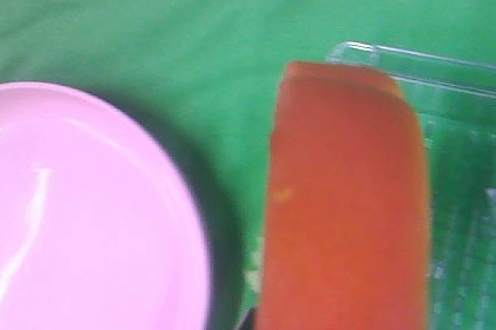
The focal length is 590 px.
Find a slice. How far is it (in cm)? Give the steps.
Position in the image: (341, 319)
Edges: (263, 280), (425, 290)
Size in pixels = √((425 - 263)² + (290 - 280)²) = 162 px
Physical size ≈ 1.9 cm
Depth = focal length · physical size / size in pixels = 590 · 1.9 / 162 = 6.9 cm
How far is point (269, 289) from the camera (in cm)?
6.7
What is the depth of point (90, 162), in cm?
32.7
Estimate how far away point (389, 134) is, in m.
0.074
